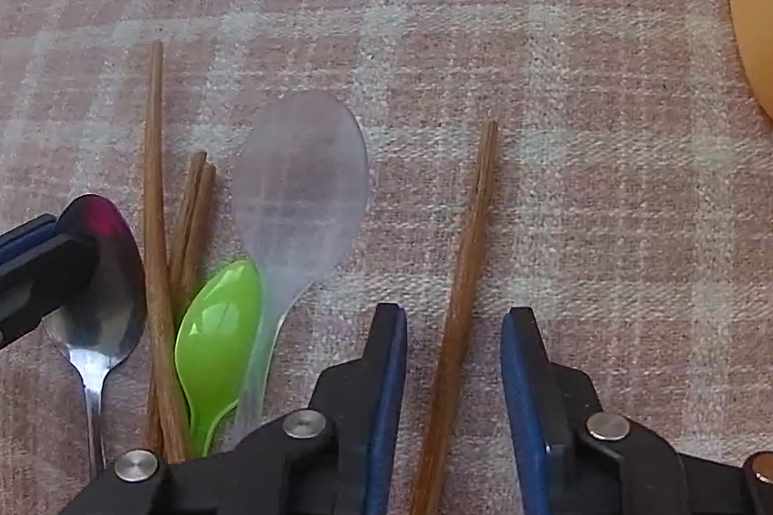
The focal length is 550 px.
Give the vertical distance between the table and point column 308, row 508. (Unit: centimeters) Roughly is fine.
roughly 6 cm
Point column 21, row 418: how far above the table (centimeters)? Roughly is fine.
roughly 0 cm
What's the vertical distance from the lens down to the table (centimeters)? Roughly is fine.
roughly 13 cm
